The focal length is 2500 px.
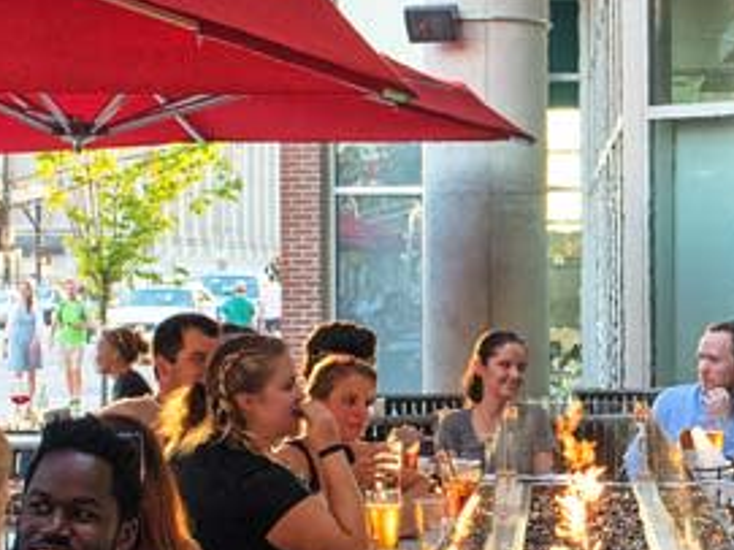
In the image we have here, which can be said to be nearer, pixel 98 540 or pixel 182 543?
pixel 98 540

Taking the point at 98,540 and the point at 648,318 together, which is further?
the point at 648,318

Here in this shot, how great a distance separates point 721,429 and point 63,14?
17.9 feet

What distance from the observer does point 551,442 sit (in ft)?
30.6

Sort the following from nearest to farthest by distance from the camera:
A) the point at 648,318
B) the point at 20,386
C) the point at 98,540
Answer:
the point at 98,540, the point at 648,318, the point at 20,386

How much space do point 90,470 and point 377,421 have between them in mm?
9506

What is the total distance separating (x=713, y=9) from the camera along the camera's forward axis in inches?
629

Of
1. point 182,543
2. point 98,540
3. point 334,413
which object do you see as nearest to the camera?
point 98,540

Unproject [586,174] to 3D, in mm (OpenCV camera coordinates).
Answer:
(2273, -1042, 25970)

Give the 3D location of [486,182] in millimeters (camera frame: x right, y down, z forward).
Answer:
(737, -569, 15515)

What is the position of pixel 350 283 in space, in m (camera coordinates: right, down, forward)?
(-0.16, 0.09, 26.28)

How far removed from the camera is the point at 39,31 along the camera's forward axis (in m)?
6.87

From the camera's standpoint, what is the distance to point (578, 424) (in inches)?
394

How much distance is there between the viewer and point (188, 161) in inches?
1045

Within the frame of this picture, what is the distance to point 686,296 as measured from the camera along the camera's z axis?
1614 centimetres

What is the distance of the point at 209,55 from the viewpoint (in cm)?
719

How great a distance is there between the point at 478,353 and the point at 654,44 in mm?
5648

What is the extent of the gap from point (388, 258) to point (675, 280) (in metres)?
10.0

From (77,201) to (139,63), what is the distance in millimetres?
22949

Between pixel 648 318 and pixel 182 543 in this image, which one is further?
pixel 648 318

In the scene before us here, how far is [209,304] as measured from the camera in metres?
43.7

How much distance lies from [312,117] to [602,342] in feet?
38.4

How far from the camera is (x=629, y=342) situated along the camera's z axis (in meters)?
17.0
